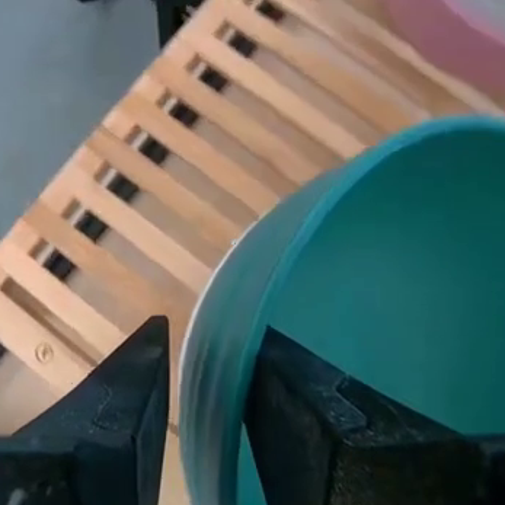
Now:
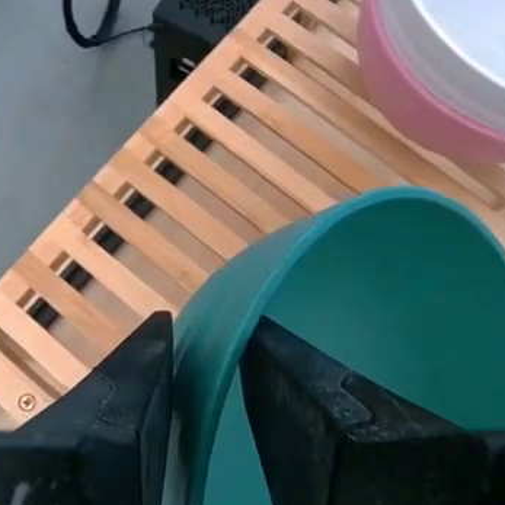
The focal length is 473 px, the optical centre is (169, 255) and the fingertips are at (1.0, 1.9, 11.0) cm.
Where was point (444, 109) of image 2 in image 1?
[482, 28]
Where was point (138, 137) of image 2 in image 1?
[148, 78]
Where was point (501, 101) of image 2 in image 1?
out of view
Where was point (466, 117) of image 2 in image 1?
out of view
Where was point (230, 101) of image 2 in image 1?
[245, 36]
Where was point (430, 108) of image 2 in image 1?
[466, 27]
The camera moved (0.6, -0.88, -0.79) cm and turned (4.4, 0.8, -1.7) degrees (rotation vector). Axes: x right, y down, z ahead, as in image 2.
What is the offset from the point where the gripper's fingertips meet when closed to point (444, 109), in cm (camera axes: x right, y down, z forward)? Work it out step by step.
Same point in image 1: (482, 28)
Lens distortion: small
Corrected for the turn = (482, 28) rotated by (-4.4, -0.8, 1.7) degrees = (469, 82)
Disparity in y = 82 - 109 = -27 px
Pixels from centre = 82 - 255 = -173 px
Depth = (focal length * move down - pixels from centre * move ahead) / disparity = (473 * (-0.88) - (-173) * (-0.79)) / (-27) = (-416.24 - 136.67) / (-27) = -552.91 / (-27) = 20.5 cm
Right of the camera: about 12.1 cm
Down from the camera: about -6.4 cm
From the fingertips = (right, down, depth) - fingertips = (12.1, -6.4, 20.5) - (1.0, 1.9, 11.0) = (11.1, -8.3, 9.5) cm
If I closed now, would that point be between the fingertips? no
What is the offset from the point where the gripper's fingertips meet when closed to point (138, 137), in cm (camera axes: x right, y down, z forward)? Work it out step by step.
Same point in image 1: (148, 78)
Lens distortion: small
Corrected for the turn = (148, 78) rotated by (-4.4, -0.8, 1.7) degrees = (147, 118)
Disparity in y = 118 - 137 = -19 px
Pixels from centre = 118 - 255 = -137 px
Depth = (focal length * move down - pixels from centre * move ahead) / disparity = (473 * (-0.88) - (-137) * (-0.79)) / (-19) = (-416.24 - 108.23) / (-19) = -524.47 / (-19) = 27.6 cm
Right of the camera = (x - centre x) * depth / focal length = (138 - 169) * 27.6 / 473 = -1.8 cm
Down from the camera = (y - centre y) * depth / focal length = (137 - 255) * 27.6 / 473 = -6.9 cm
From the fingertips = (right, down, depth) - fingertips = (-1.8, -6.9, 27.6) - (1.0, 1.9, 11.0) = (-2.8, -8.8, 16.6) cm
If I closed now, would that point be between the fingertips? no
